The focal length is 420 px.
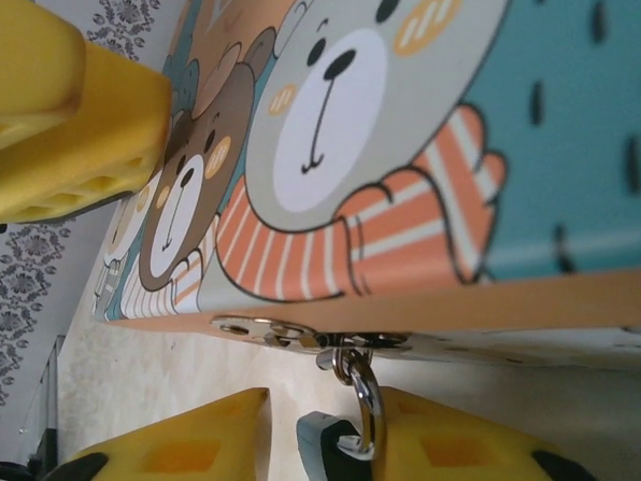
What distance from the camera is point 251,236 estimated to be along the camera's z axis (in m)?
0.056

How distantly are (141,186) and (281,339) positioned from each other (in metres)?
0.069

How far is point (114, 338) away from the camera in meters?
0.373

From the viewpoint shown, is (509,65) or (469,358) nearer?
(509,65)

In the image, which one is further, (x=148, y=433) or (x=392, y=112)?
(x=148, y=433)

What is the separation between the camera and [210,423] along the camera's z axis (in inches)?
2.86

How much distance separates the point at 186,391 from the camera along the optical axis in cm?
22.4

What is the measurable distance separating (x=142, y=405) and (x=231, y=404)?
0.225 m

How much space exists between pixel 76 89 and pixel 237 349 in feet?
0.484

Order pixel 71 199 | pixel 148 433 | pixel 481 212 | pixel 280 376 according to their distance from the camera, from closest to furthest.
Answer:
pixel 481 212
pixel 148 433
pixel 71 199
pixel 280 376

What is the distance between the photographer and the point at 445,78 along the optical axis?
0.036m

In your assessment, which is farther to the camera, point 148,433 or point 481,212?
point 148,433

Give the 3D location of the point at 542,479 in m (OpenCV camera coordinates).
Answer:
(0.031, 0.033, 0.057)

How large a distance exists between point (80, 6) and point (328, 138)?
2.243ft

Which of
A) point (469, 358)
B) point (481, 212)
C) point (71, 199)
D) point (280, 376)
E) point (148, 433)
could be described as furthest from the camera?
point (280, 376)

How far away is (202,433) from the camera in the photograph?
7.0 centimetres

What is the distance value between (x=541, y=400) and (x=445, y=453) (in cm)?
3.2

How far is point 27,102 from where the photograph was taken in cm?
6.5

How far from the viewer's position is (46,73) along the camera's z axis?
0.066m

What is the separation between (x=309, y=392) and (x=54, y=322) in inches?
24.75

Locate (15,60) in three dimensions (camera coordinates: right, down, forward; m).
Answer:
(-0.047, -0.028, 0.064)

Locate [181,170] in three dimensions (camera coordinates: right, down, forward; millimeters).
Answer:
(-31, -15, 94)

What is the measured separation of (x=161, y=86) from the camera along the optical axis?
0.095 metres
